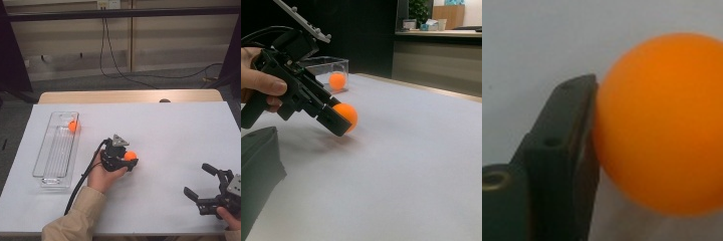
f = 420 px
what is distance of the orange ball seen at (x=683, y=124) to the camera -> 68 millimetres
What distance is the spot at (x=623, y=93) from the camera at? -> 74 millimetres
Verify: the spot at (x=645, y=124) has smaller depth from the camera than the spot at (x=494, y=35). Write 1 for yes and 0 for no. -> 1
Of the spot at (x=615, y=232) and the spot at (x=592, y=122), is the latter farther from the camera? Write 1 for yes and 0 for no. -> 0
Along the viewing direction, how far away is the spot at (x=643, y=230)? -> 118 millimetres
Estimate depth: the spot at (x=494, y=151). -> 126 millimetres
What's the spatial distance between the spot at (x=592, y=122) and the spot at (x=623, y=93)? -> 14 millimetres
